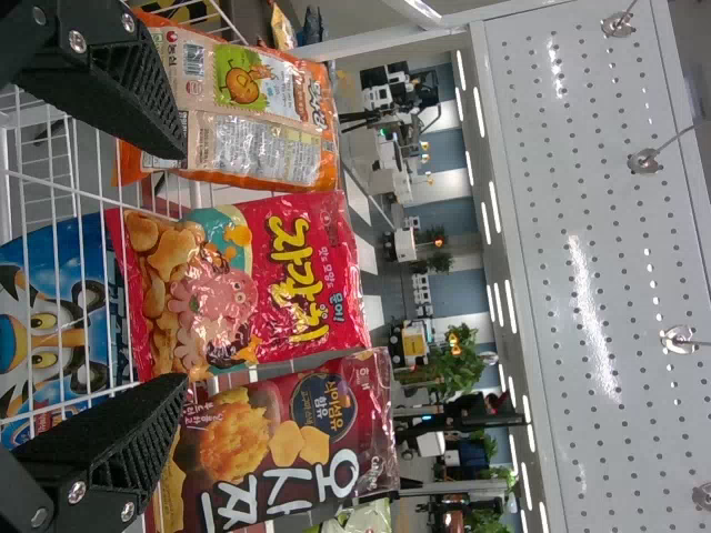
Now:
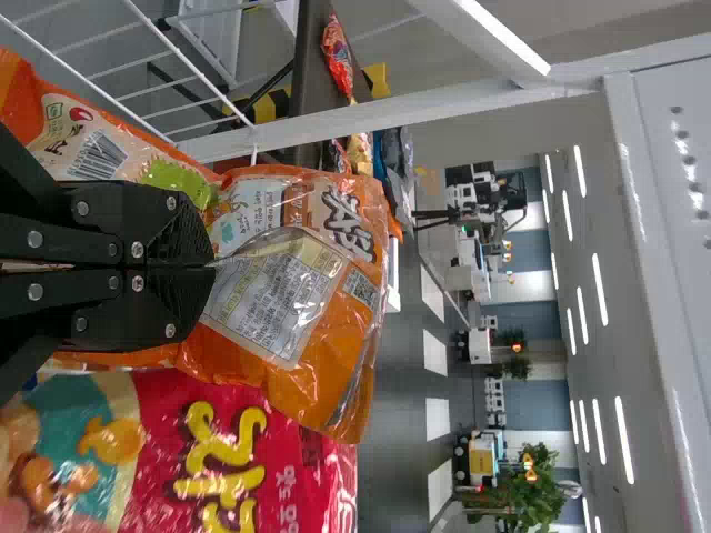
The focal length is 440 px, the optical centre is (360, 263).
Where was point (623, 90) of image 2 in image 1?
[480, 31]
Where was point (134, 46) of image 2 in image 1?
out of view
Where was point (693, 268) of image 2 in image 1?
[510, 127]
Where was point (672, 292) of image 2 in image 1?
[501, 140]
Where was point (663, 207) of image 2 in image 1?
[498, 97]
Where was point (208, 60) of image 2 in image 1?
out of view
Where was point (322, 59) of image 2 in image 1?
out of view
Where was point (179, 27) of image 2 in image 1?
out of view
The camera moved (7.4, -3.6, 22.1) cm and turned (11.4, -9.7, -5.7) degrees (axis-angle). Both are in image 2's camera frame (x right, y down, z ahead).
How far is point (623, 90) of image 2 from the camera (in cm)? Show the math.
Match in image 1: (480, 31)
Lens distortion: small
Without the rotation = (480, 31) rotated by (-11.4, 9.7, 5.7) degrees = (570, 139)
Shift in x = 570 - 623 = -53 px
Pixels from centre = 570 - 360 = 210 px
Depth = (focal length * move right - pixels from centre * move ahead) / shift = (440 * 7.4 - 210 * 22.1) / (-53) = (3256 - 4641) / (-53) = -1385 / (-53) = 26.1 cm
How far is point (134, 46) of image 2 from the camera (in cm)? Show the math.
Match in image 1: out of view, so can't triangulate
Depth: about 158.0 cm
